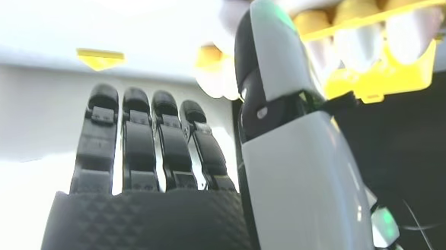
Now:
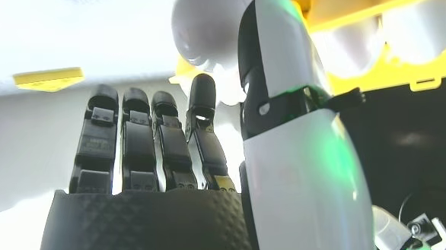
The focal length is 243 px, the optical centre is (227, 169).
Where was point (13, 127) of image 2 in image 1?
[52, 95]
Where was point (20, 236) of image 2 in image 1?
[41, 186]
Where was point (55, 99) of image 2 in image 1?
[89, 80]
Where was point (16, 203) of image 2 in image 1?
[43, 157]
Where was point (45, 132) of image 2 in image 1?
[76, 104]
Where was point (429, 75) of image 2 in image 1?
[375, 91]
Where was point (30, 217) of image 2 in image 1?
[52, 171]
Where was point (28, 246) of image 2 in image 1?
[46, 196]
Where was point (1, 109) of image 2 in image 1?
[47, 79]
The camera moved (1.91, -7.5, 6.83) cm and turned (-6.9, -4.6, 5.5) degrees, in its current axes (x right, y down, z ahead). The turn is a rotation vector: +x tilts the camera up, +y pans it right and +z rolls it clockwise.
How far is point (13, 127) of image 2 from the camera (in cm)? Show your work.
Same point in image 1: (52, 95)
Lens distortion: too large to triangulate
Depth by eye ≈ 27.6 cm
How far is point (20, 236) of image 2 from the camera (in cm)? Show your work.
Same point in image 1: (41, 186)
Lens distortion: too large to triangulate
Depth by eye ≈ 27.8 cm
